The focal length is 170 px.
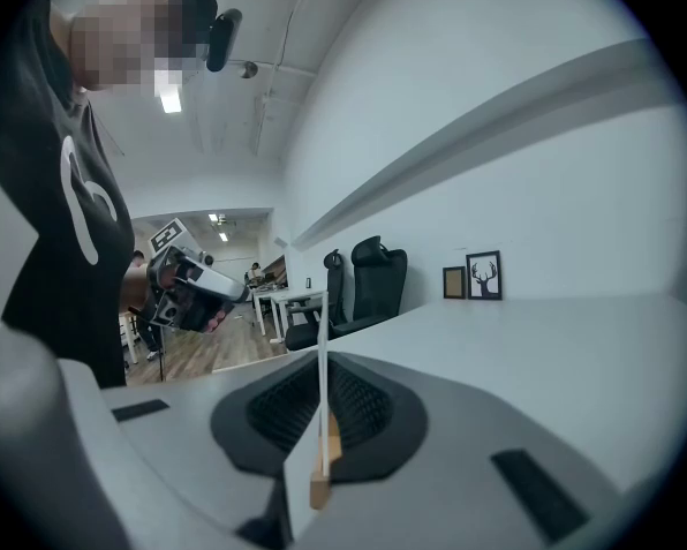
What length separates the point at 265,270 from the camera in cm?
449.6

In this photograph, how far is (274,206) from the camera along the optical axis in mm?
2419

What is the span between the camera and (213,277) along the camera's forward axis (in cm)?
19.1

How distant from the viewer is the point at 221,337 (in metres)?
2.652

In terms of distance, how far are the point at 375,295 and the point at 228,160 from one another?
2.877 meters

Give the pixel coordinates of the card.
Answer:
(324, 390)

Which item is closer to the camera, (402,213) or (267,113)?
(402,213)

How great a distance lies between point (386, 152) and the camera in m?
0.796

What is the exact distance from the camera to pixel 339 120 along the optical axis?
1053 mm

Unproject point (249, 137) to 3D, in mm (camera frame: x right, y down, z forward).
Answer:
(-1393, -2079, 2001)

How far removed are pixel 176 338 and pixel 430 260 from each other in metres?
4.307

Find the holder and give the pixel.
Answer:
[332,443]

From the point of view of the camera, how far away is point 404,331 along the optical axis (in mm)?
519

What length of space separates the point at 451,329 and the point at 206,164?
10.815 ft

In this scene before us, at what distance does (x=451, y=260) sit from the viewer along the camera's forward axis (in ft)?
2.524

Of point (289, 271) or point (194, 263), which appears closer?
point (194, 263)

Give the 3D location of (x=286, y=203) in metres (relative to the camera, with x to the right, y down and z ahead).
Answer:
(-0.843, -1.067, 2.402)

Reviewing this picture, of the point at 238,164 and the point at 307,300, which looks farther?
the point at 238,164

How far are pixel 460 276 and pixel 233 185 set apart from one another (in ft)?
9.478
